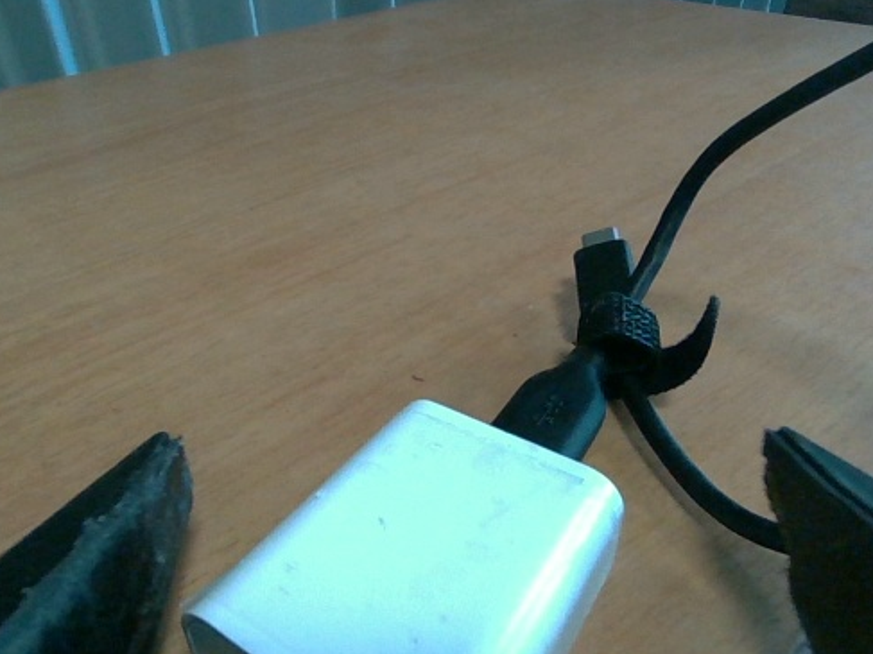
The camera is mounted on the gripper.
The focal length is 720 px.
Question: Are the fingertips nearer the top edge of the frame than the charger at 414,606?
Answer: yes

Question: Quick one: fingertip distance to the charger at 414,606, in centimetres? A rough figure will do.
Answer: 2 cm

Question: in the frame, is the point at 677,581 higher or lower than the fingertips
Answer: lower

